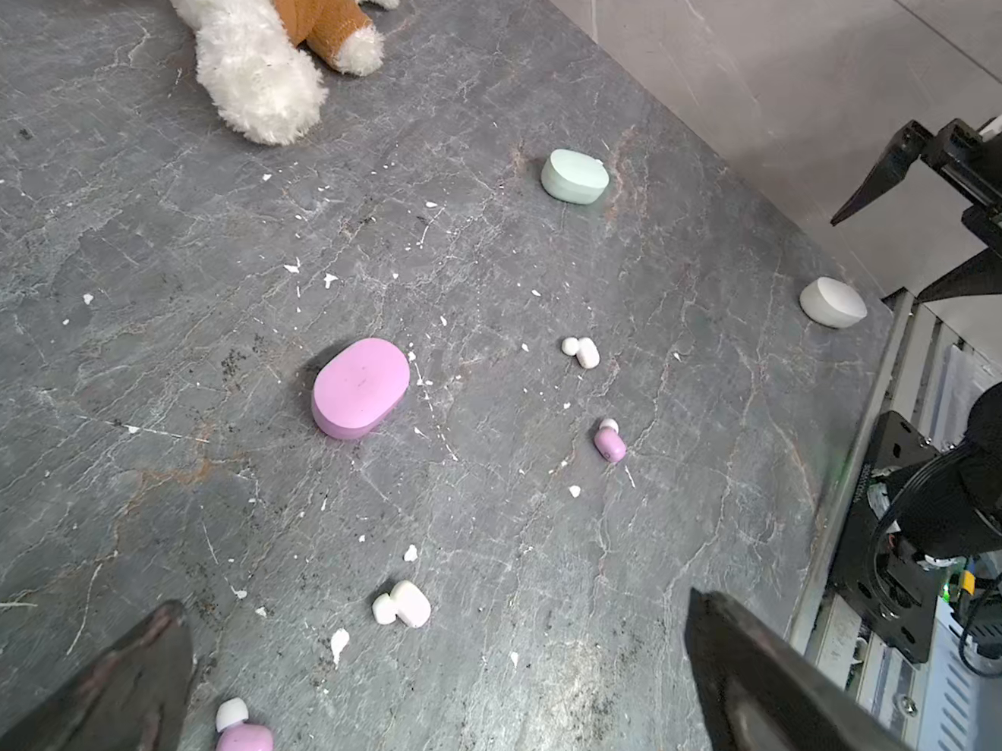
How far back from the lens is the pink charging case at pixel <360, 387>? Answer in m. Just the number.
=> 0.280
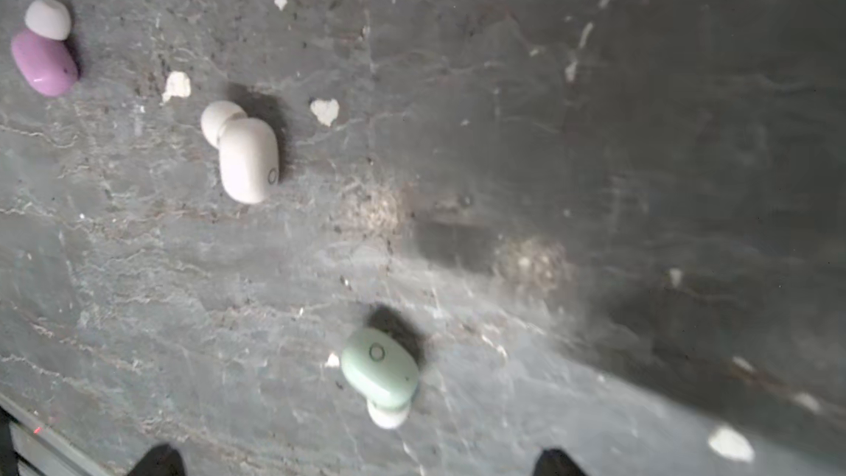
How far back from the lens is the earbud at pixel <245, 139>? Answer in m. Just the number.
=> 0.127
